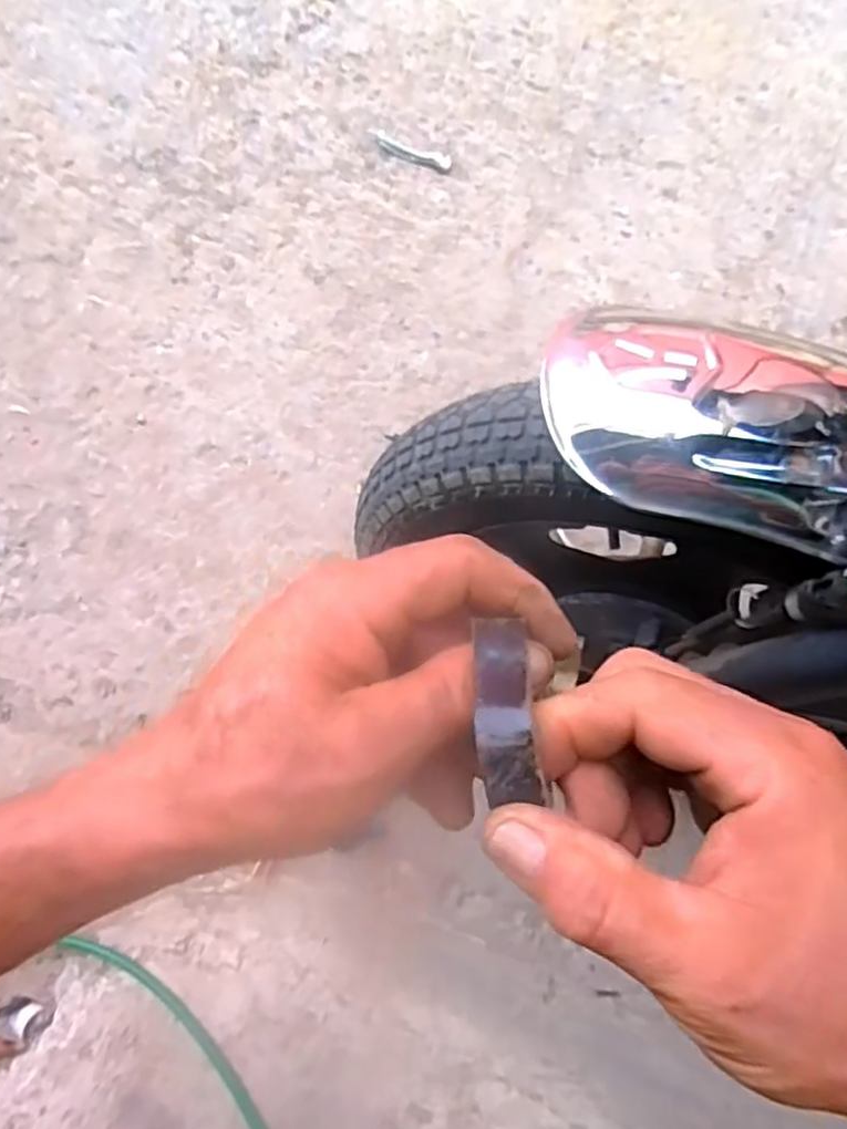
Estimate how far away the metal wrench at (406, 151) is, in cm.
108.3
